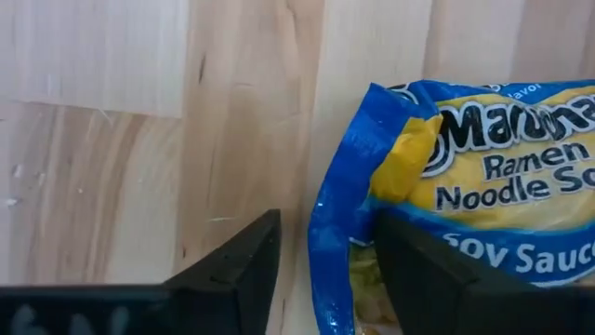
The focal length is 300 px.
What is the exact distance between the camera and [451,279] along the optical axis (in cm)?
6.0

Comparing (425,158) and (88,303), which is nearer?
(88,303)

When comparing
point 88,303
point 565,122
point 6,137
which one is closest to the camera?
point 88,303

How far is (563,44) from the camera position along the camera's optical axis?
12.2cm

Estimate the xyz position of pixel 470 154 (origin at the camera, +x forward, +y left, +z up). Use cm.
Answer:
(9.0, -5.1, 0.5)

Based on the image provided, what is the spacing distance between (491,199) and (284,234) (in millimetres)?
65

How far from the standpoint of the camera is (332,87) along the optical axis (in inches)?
3.75

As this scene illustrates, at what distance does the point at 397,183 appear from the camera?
0.086 metres

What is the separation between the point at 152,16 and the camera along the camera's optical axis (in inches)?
3.04

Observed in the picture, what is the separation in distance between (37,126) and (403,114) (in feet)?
0.311

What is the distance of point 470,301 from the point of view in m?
0.054

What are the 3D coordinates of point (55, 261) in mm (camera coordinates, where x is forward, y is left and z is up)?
(81, 67, -25)

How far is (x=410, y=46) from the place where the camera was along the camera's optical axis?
10.0 centimetres

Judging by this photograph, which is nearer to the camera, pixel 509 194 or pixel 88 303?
pixel 88 303

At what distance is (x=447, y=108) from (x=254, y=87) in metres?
0.058

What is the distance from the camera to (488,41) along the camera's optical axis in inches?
4.29

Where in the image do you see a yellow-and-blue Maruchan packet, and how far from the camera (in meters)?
[483,187], 0.089 meters

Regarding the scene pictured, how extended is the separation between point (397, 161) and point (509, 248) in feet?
0.145
